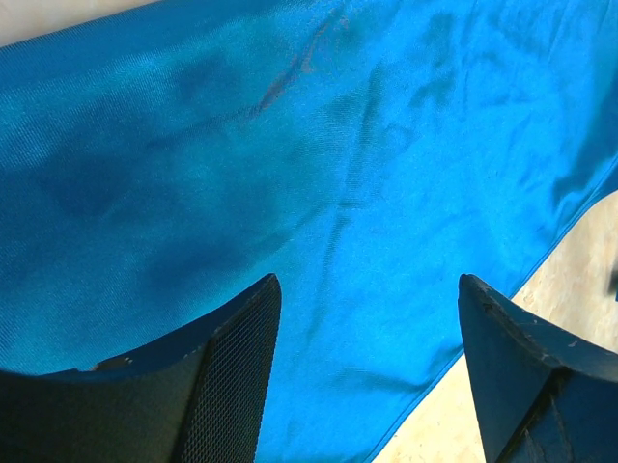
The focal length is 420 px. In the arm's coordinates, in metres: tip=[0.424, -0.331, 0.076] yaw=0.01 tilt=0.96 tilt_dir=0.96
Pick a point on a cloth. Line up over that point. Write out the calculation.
Cloth: at (367, 147)
Going straight down, the gripper lands at: (294, 261)
Gap right in the picture ≈ 0.040 m
Gap up in the picture ≈ 0.053 m
Picture right, in the arm's axes = (cos(yaw), sin(yaw)) = (cos(0.01), sin(0.01)) = (1.000, 0.010)
Picture up, in the arm's axes = (-sin(yaw), cos(yaw)) = (-0.010, 1.000)
Move = gap right × picture right + gap up × picture up = 0.040 × (1.000, 0.010) + 0.053 × (-0.010, 1.000) = (0.039, 0.053) m
Target = tip + move = (0.424, -0.331) + (0.039, 0.053) = (0.463, -0.278) m
Distance to move = √(0.039² + 0.053²) = 0.066 m
Lined up to begin with (within 0.02 m)? 0.066 ≥ 0.02, so no
